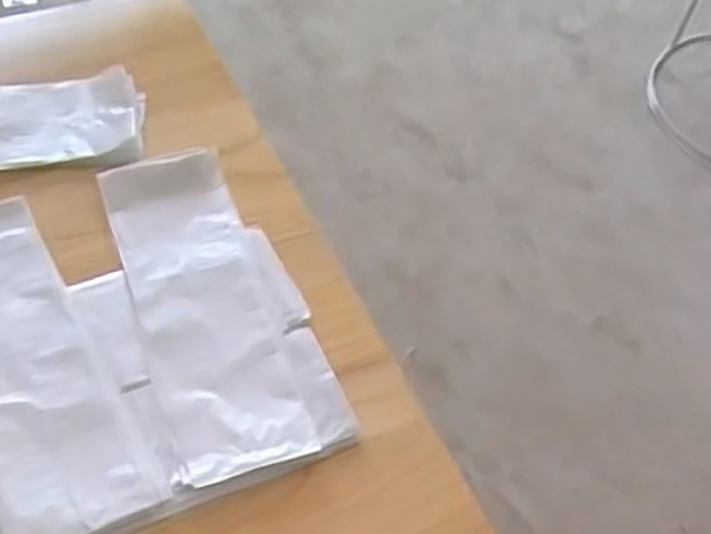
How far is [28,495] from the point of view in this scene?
504 millimetres

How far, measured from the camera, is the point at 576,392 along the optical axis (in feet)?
3.706

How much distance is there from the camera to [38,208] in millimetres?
629

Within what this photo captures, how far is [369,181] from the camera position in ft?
4.204

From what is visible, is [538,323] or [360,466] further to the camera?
[538,323]

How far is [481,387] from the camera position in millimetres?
1121

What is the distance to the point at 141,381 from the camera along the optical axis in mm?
563

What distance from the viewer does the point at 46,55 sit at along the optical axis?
729 millimetres

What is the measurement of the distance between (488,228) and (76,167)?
2.333 ft

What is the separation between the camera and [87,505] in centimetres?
50.6

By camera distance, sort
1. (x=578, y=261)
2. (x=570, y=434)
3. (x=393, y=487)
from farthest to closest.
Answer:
(x=578, y=261), (x=570, y=434), (x=393, y=487)

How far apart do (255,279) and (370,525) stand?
17.3 centimetres

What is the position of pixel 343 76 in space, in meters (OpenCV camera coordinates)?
(-0.018, -0.281, 1.416)

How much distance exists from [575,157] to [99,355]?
3.036 ft

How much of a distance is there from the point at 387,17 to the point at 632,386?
0.685m

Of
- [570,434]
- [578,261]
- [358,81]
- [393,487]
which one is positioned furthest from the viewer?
[358,81]

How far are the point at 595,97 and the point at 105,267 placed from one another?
0.964 m

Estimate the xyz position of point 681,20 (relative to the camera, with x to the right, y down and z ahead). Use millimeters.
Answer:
(486, -368, 1453)

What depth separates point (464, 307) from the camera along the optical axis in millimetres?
1179

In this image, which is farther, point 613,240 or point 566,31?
point 566,31

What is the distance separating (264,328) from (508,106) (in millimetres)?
901

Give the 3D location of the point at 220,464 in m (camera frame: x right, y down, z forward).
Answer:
(-0.075, 0.110, 0.529)

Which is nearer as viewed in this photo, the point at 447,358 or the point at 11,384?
the point at 11,384
